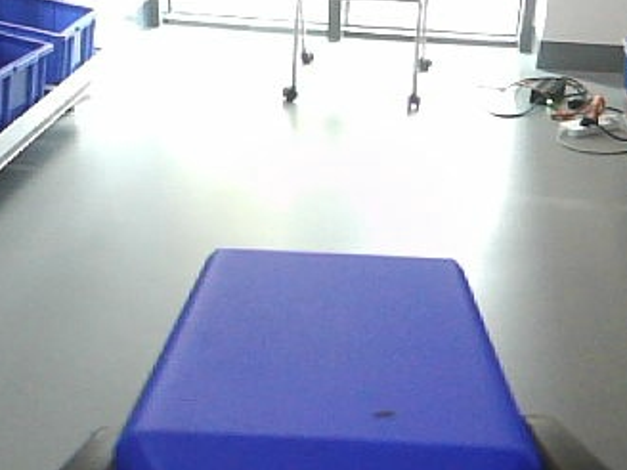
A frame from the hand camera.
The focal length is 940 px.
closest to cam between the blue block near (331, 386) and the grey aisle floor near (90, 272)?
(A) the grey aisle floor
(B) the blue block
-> B
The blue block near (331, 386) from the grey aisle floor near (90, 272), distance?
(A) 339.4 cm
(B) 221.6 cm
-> B
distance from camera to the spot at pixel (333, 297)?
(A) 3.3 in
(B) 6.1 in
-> B
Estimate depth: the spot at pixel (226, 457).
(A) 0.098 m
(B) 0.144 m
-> A
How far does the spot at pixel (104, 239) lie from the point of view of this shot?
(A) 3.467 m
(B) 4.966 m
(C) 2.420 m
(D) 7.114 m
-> C
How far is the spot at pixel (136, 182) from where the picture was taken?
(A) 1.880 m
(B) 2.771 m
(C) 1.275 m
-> B
